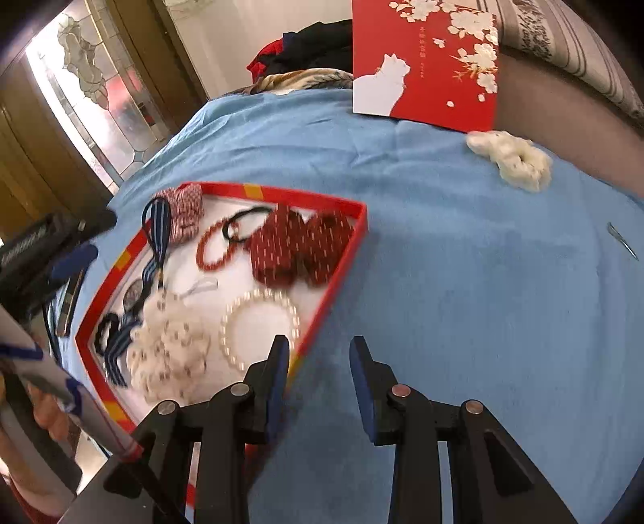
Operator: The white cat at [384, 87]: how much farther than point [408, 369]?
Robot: about 14.8 cm
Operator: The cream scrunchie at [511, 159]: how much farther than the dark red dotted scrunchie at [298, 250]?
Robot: about 3.7 cm
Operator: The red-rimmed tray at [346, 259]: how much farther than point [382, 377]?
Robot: about 8.7 cm
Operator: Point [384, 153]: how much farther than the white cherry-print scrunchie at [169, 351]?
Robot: about 13.4 cm
